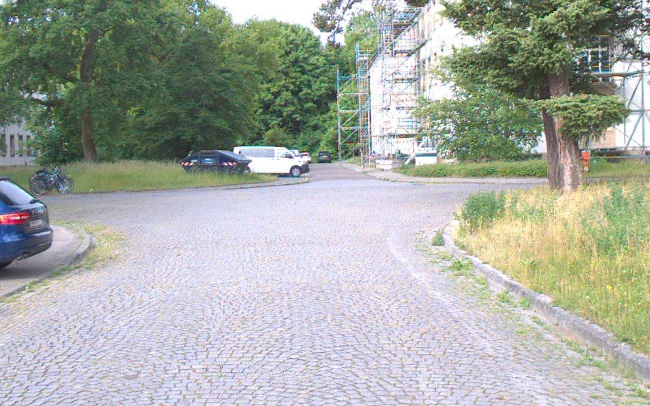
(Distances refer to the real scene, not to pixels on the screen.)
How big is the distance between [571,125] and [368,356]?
45.6ft

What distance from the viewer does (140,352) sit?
7.42 m

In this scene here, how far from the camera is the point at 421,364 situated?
22.7 feet

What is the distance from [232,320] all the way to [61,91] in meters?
65.7

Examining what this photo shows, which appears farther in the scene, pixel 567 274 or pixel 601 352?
pixel 567 274

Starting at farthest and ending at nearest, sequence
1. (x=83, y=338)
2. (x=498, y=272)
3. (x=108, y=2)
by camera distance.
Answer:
1. (x=108, y=2)
2. (x=498, y=272)
3. (x=83, y=338)

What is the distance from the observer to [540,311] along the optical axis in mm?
9405

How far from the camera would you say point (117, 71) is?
65.7 meters

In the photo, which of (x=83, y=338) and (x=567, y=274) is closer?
(x=83, y=338)

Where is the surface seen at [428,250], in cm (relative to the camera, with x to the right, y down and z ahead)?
(168, 73, 1502)

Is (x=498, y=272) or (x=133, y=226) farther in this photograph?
(x=133, y=226)

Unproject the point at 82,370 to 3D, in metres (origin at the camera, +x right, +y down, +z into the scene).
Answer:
(-1.82, 1.20, 6.96)

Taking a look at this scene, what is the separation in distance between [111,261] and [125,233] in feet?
16.5

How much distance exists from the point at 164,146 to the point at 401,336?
73.4 meters

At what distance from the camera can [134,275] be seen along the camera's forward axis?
12875 mm

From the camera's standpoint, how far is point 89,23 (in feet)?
191

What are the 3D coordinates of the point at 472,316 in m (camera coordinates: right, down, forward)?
(1.41, 1.03, 8.89)

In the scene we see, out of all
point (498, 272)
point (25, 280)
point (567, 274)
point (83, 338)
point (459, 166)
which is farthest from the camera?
point (459, 166)

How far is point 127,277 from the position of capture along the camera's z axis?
12.6 m

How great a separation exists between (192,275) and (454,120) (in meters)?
37.5

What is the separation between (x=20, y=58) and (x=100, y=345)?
182 feet

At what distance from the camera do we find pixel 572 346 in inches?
302

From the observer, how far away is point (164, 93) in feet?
212
